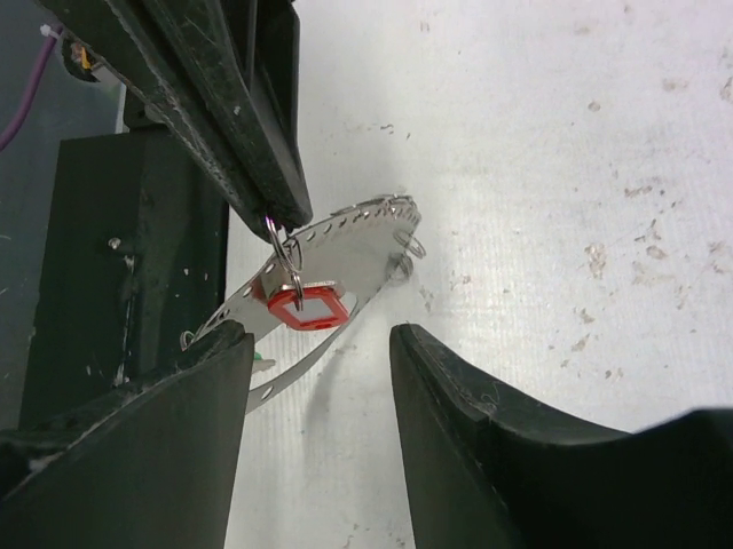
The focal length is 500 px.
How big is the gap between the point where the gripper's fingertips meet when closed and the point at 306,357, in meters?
0.156

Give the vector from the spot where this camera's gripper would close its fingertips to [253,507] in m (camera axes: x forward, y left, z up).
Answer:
(0.132, 0.050, -0.116)

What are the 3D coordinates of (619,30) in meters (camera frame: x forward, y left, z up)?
(0.336, -0.165, 0.161)

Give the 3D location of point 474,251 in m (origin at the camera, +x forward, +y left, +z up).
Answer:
(0.307, -0.065, 0.014)

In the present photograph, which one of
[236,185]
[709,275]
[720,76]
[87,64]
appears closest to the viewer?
[236,185]

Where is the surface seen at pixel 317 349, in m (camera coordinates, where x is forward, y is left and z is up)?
(0.300, 0.030, -0.045)

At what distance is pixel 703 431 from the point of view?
0.114 ft

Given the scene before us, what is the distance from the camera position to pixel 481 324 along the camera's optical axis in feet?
0.967

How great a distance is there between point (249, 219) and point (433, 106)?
24.3 centimetres

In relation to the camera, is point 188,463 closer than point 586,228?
Yes

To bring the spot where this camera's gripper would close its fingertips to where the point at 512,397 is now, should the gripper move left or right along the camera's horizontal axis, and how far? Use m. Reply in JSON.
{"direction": "right", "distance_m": 0.040}

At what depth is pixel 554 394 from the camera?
0.281m

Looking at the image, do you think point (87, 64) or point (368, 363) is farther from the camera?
point (87, 64)

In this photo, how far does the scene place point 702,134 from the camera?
0.311 m

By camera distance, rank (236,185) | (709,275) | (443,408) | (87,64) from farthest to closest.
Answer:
(87,64)
(709,275)
(236,185)
(443,408)

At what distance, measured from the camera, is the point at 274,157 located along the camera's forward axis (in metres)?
0.123

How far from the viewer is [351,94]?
13.62 inches

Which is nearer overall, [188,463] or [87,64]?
[188,463]

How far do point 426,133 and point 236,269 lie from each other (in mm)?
154

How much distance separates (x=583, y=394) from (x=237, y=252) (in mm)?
223

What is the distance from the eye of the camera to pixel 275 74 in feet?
0.489

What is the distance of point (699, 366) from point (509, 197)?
13.7 centimetres

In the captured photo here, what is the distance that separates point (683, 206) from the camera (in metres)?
0.301

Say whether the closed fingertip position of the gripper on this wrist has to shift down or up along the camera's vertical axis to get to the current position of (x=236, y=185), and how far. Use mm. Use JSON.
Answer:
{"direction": "up", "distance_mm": 40}

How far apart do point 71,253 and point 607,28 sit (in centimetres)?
39.5

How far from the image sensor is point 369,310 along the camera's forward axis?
30.4cm

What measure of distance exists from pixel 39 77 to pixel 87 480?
0.440m
